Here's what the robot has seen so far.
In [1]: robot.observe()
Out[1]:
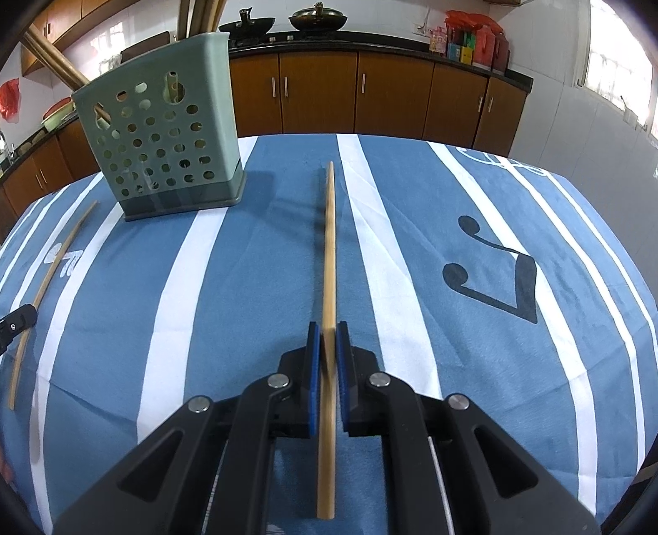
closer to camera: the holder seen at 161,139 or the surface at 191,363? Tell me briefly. Pretty sure it's the surface at 191,363.
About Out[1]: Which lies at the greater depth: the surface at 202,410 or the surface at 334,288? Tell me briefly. Farther: the surface at 334,288
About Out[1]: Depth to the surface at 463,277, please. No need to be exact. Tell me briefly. Roughly 16 cm from the viewpoint.
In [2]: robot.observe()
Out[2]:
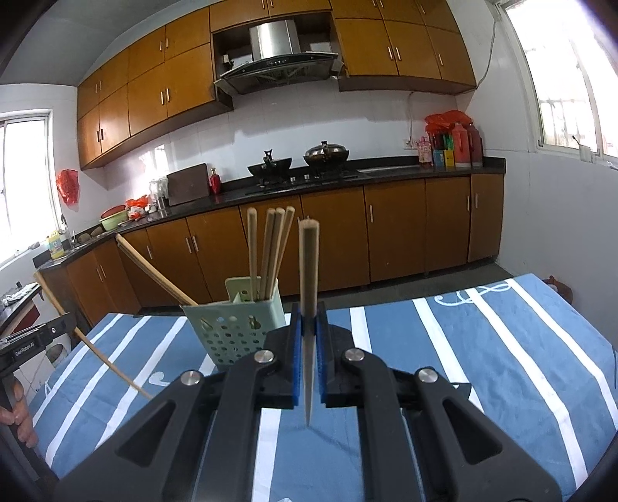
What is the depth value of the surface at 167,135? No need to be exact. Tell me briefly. The depth is 168 cm.
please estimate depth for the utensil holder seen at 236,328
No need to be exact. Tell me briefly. 29 cm from the camera.
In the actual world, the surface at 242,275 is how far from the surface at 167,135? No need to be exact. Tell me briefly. I'd say 147 cm.
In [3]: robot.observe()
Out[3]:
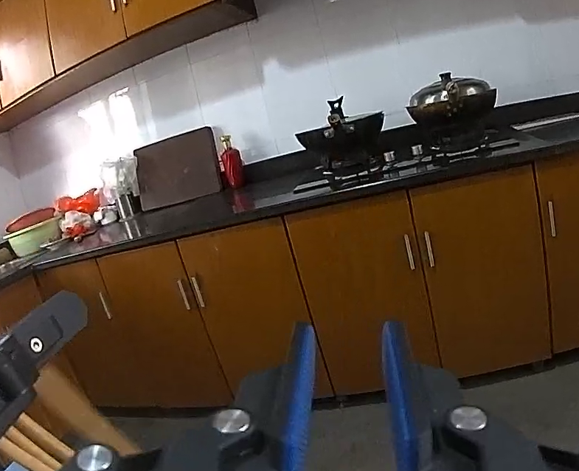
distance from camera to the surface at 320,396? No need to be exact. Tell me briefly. The surface at 320,396 sits about 152 cm away.
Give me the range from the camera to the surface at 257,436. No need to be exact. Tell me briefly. It's about 8 cm away.
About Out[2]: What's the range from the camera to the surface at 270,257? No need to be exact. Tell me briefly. Approximately 22 cm.
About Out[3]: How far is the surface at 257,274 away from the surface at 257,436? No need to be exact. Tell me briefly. Around 135 cm.
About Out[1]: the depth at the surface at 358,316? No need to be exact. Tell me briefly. Approximately 14 cm.
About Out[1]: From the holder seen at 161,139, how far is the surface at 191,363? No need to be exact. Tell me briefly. It comes to 16 cm.
